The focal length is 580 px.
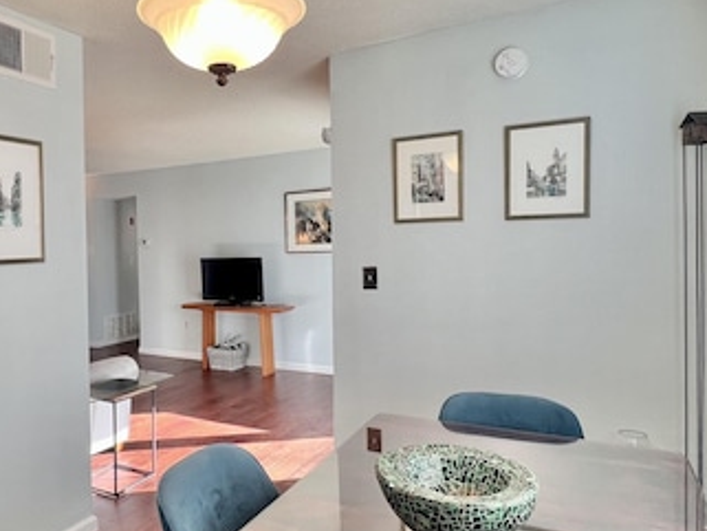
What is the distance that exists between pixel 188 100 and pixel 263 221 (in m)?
2.79

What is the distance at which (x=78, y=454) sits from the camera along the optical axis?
247cm

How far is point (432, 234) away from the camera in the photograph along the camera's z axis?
9.41 ft

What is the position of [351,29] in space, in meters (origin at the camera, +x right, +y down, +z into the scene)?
(-0.04, -1.07, 2.69)

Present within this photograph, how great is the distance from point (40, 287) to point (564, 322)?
2.26 metres

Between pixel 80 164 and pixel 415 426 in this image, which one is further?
pixel 80 164

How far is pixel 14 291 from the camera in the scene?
2144 millimetres

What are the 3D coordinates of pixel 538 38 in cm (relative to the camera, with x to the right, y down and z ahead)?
(74, -97, 269)

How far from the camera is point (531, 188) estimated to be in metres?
2.72

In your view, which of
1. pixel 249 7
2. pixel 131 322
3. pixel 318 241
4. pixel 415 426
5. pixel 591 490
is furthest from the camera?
pixel 131 322

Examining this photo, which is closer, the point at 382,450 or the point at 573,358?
the point at 382,450

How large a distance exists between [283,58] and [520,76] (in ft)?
3.74

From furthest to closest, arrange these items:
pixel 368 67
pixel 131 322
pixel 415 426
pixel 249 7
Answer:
pixel 131 322, pixel 368 67, pixel 415 426, pixel 249 7

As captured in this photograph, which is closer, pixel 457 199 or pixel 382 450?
pixel 382 450

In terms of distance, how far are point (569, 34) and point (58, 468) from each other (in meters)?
2.90

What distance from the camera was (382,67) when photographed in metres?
2.92

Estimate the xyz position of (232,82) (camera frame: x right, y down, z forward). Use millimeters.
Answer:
(-748, -1089, 3362)

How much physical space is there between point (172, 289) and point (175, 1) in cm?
607

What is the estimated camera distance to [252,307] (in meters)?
5.97

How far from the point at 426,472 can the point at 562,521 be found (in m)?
0.28

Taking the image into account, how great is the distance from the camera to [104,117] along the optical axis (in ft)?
12.8

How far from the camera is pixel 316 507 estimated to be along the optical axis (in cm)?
132

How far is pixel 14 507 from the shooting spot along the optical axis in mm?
2139
